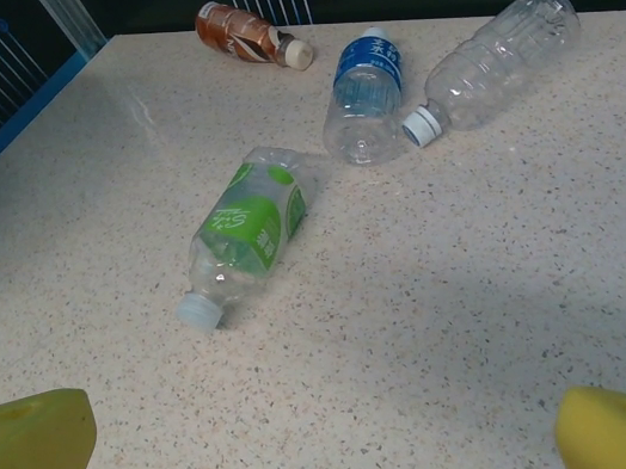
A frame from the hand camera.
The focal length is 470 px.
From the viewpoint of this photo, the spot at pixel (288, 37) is 21.5 in away.
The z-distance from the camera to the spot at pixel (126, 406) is 14.0 in.
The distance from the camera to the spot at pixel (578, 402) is 3.4 in.
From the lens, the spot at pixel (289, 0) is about 24.3 in away.
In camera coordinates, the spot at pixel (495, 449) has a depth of 10.5 in.
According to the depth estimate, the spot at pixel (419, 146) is 16.5 in from the camera.
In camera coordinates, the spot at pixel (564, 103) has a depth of 16.2 in.
